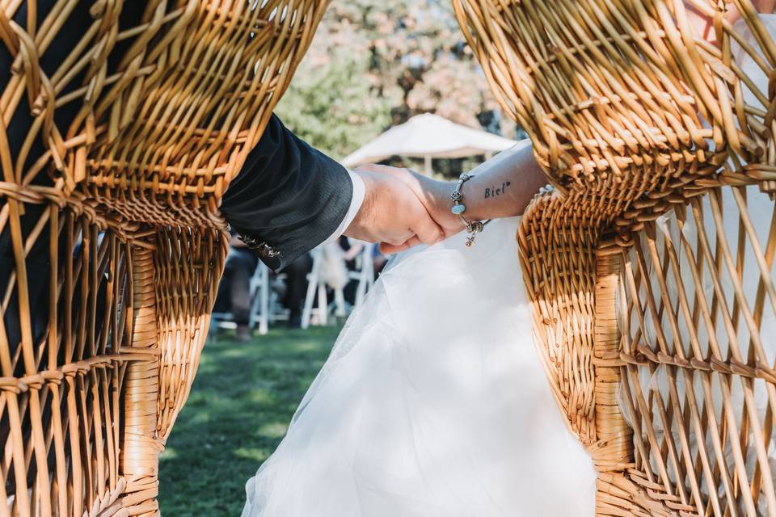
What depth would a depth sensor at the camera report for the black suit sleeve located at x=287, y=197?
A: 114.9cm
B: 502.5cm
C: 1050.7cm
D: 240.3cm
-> A
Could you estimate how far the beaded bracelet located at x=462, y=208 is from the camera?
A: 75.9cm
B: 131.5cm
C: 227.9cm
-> B
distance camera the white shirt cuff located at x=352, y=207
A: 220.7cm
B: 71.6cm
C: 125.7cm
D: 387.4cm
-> C
